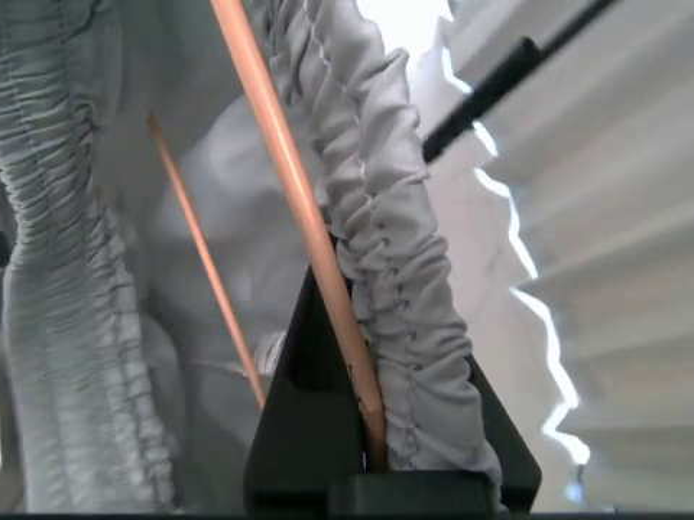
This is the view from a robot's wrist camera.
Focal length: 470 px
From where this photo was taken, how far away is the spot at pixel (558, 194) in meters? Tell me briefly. Roughly 1.39 m.
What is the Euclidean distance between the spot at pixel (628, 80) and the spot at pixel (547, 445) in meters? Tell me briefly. It's about 0.97 m.
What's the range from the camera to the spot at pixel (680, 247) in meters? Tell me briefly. Approximately 1.10 m.
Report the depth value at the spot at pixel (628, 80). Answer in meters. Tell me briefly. 1.17 m.
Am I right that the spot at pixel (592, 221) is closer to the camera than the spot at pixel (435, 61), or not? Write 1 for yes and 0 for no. 1
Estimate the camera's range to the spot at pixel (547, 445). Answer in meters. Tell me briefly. Maybe 1.30 m.
